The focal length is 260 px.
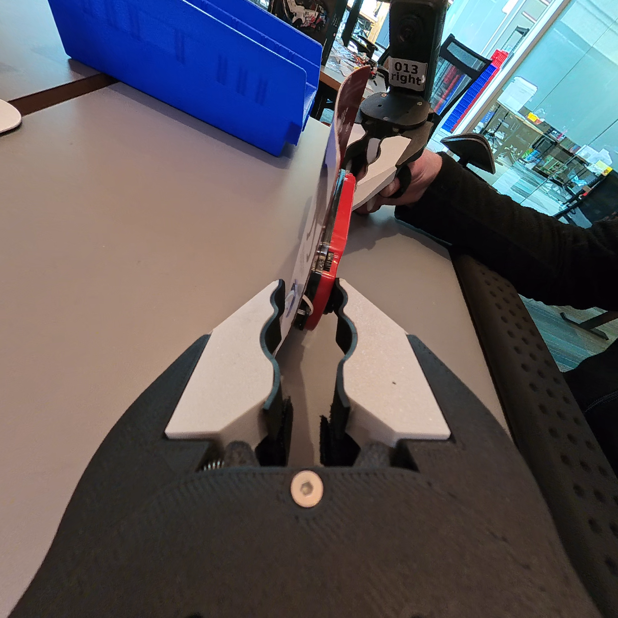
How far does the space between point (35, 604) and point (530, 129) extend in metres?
5.25

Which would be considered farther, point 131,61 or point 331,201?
point 131,61

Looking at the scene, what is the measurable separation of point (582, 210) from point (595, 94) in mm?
1539

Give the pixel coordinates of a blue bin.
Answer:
(187, 67)

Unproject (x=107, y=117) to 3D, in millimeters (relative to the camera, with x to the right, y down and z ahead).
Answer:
(-212, -200, 272)

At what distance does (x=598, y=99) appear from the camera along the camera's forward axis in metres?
2.79

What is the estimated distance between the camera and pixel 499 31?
3.51 metres

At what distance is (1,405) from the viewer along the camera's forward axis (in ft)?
0.40

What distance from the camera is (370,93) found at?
1.40 metres

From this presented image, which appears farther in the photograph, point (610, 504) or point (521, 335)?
point (521, 335)

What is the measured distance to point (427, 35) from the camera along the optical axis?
222 millimetres

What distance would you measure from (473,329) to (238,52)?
410mm

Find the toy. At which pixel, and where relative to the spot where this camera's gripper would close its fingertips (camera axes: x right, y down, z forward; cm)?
(337,227), offset (1.7, -3.4, 0.5)

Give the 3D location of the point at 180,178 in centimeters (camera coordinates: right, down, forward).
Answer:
(-13.0, -13.3, 26.4)

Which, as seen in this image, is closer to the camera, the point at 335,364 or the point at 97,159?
the point at 335,364

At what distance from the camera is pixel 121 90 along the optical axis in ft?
1.02

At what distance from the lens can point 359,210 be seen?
36.3 centimetres

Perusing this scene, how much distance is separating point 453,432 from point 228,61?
1.301ft

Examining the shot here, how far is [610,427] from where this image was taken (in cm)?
25.6
